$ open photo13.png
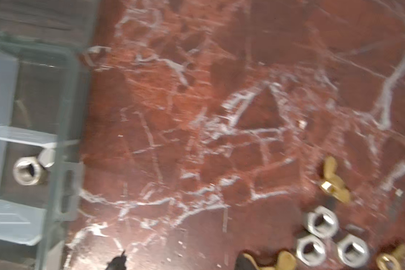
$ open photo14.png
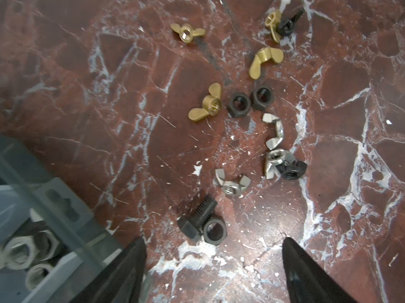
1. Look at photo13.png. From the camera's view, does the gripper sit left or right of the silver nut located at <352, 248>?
left
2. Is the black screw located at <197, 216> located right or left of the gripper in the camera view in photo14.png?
left
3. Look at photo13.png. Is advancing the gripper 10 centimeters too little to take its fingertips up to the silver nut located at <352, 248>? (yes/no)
no
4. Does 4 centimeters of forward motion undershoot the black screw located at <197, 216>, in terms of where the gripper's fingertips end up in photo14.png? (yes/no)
yes
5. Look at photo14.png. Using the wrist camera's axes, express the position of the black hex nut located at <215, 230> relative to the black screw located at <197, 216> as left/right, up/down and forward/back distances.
right 1.6 centimeters, then down 1.6 centimeters, then forward 0.8 centimeters
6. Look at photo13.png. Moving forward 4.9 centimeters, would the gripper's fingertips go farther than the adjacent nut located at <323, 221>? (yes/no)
no
